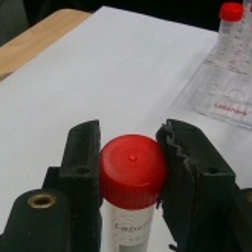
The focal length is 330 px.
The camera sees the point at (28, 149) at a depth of 36.2 cm.
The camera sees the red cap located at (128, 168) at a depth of 8.7 cm.
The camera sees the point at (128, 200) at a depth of 8.7 cm.
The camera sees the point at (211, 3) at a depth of 109.0 cm.
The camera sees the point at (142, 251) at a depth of 11.5 cm.
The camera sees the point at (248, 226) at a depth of 6.2 cm.
